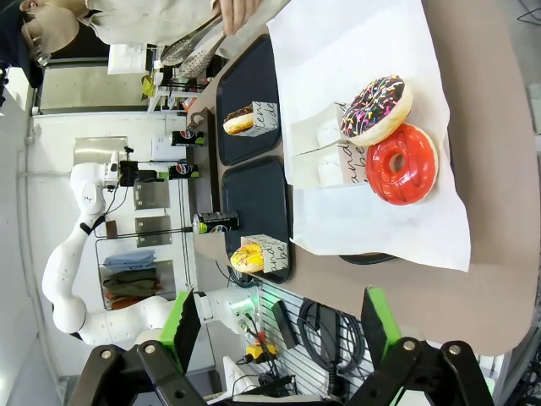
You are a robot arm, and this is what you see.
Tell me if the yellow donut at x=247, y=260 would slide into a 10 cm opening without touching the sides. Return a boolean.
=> True
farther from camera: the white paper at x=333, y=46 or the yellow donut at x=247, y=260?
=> The yellow donut
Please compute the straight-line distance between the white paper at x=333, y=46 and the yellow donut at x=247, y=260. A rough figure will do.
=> 40 cm
